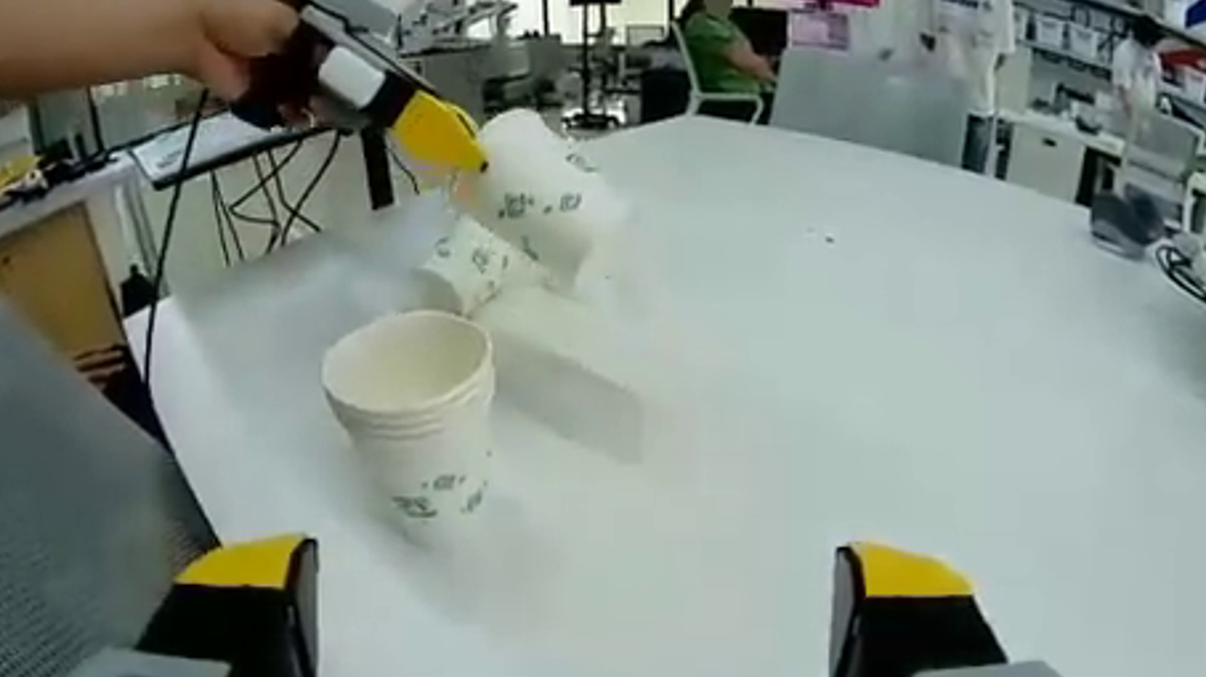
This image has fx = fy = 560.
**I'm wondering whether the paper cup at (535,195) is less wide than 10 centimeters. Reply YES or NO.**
YES.

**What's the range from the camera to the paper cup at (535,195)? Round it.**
Roughly 27 centimeters from the viewpoint.

